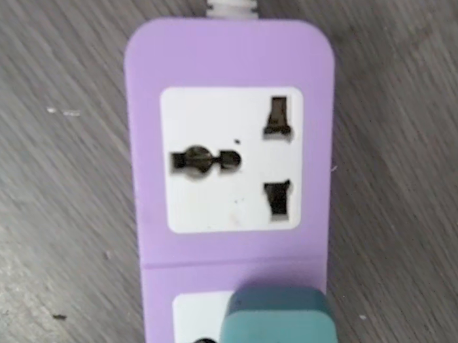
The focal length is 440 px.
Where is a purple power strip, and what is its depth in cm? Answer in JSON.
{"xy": [182, 53], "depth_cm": 9.6}
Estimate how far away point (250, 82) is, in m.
0.099
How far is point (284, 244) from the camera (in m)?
0.109
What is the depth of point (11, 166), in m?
0.128
